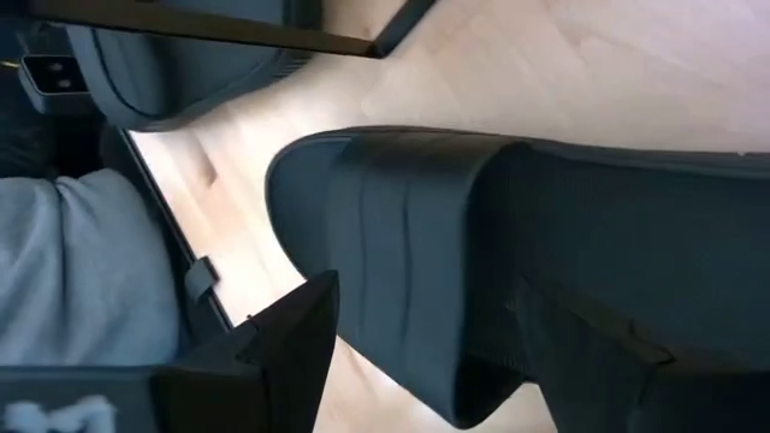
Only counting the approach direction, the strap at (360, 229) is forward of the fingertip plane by 6 centimetres.
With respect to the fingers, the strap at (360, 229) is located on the left.
